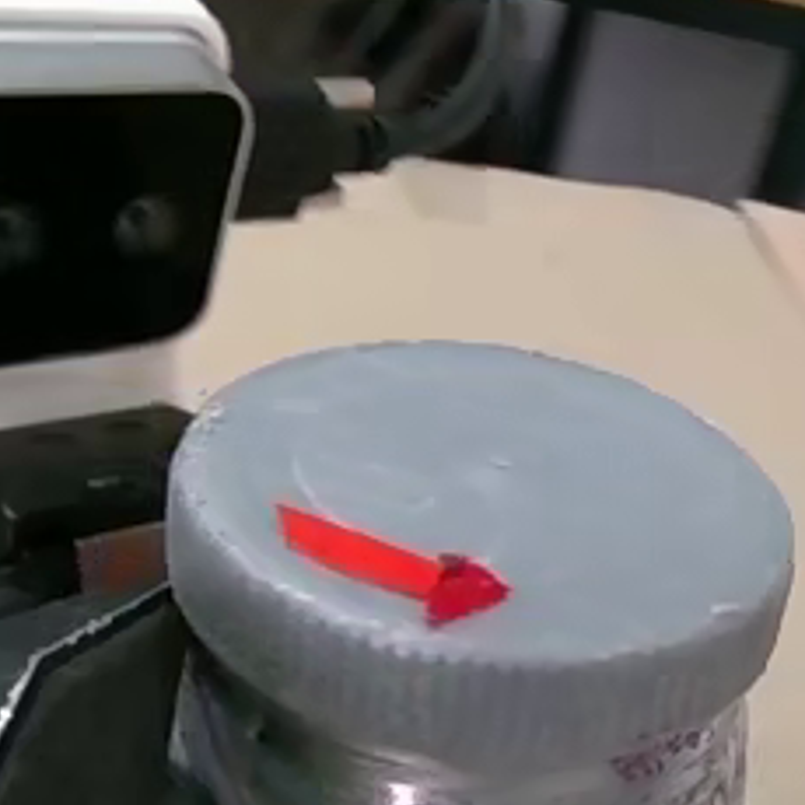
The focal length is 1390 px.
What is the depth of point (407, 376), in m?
0.128
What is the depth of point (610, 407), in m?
0.127
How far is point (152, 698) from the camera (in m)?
0.093
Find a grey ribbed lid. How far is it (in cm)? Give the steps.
Pixel: (631, 526)
Edges: (169, 484), (779, 626)
Span in pixels = sqrt((779 - 169)**2 + (626 - 484)**2) = 626 px
Physical span ~ 4.7 cm
Distance from the camera = focal length * physical span / span in pixels = 1390 * 4.7 / 626 = 10.4 cm
